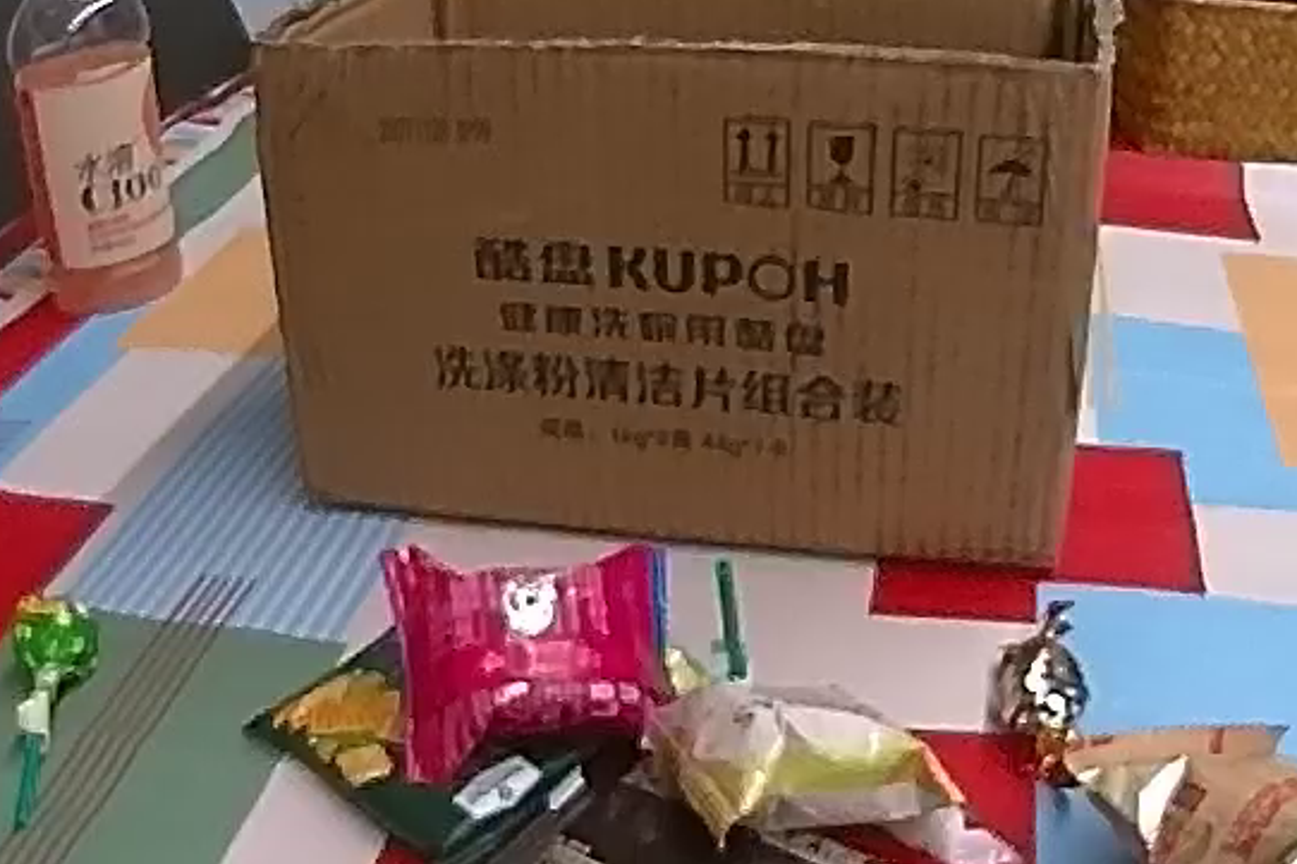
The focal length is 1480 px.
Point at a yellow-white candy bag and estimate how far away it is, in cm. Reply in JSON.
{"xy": [800, 762], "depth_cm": 29.8}
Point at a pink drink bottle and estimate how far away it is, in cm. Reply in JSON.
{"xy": [94, 128], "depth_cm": 53.6}
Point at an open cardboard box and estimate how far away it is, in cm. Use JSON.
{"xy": [692, 307], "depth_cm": 38.8}
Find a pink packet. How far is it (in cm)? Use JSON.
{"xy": [525, 630], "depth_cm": 33.3}
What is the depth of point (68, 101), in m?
0.527
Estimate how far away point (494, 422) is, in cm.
41.4
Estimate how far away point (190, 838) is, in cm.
32.0
